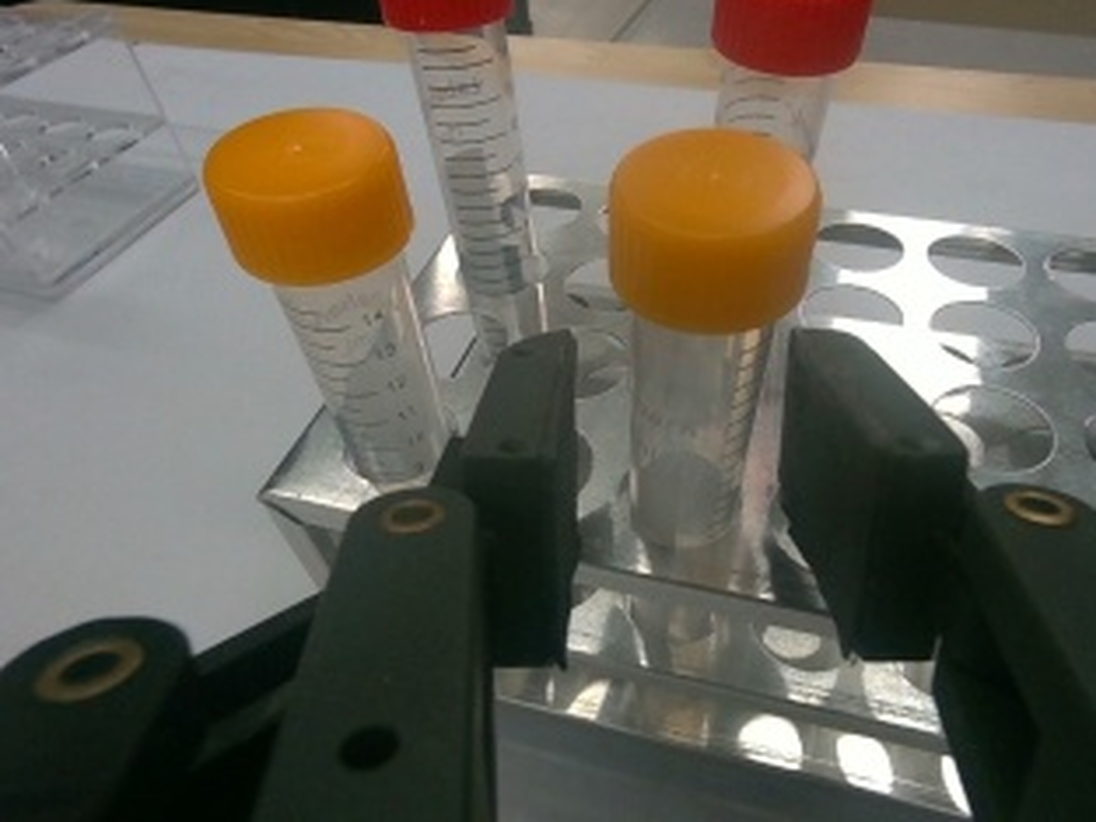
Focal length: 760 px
**Please work out how wide the orange cap seen at (302, 183) is.**
Somewhere near 0.8 inches.

